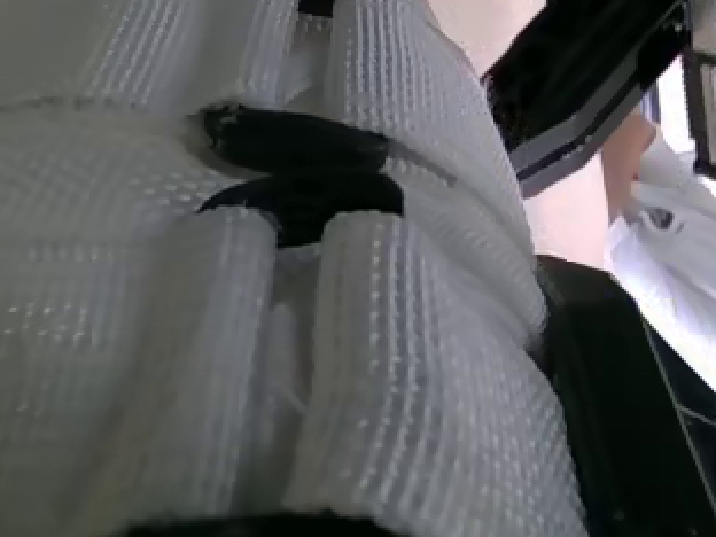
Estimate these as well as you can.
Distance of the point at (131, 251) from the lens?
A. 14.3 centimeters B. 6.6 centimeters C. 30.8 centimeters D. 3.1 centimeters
B. 6.6 centimeters
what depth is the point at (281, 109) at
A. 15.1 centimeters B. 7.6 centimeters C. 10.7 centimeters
B. 7.6 centimeters
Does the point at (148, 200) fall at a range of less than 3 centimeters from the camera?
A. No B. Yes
A. No
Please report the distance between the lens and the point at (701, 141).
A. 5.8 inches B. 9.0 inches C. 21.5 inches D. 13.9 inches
B. 9.0 inches
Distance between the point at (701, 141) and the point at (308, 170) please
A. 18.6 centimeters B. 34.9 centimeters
A. 18.6 centimeters
